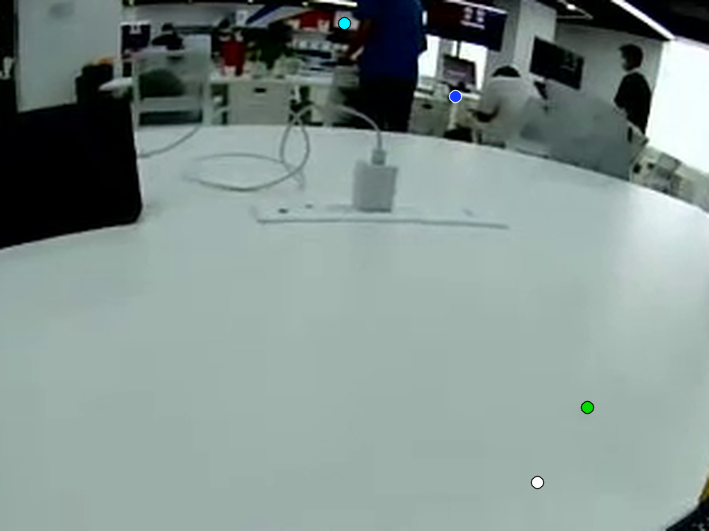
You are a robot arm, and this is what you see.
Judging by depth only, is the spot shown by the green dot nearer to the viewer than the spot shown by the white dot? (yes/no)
No.
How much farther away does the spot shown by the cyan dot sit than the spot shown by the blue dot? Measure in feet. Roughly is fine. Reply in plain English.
I'd say 7 ft.
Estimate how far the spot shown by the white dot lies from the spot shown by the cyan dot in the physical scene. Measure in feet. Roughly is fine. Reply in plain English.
Roughly 21 ft in a straight line.
